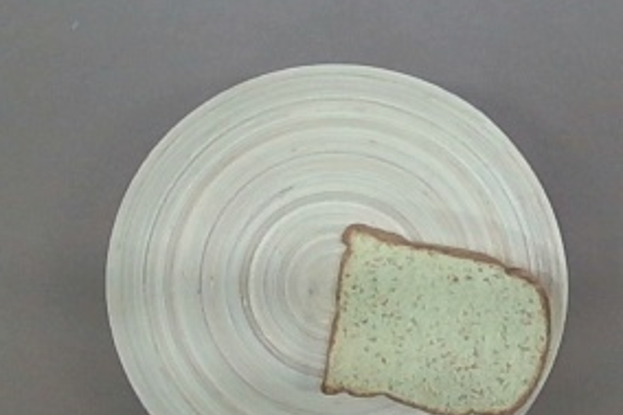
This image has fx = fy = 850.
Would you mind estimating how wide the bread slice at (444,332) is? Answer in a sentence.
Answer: The width of the bread slice at (444,332) is 13.7 cm.
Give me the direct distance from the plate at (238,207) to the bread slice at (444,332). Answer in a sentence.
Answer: From the plate at (238,207) to the bread slice at (444,332) it is 15.7 cm.
